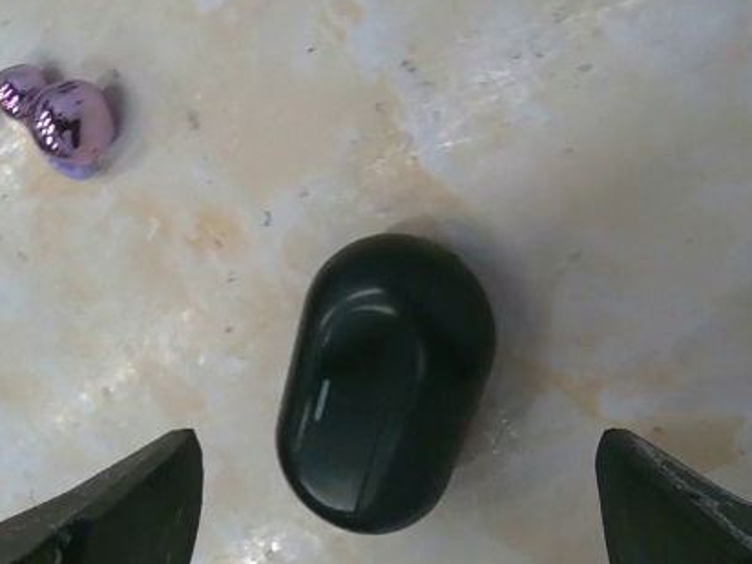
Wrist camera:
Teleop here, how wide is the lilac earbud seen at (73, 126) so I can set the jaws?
about 1.7 centimeters
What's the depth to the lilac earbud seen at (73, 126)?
about 17.3 centimeters
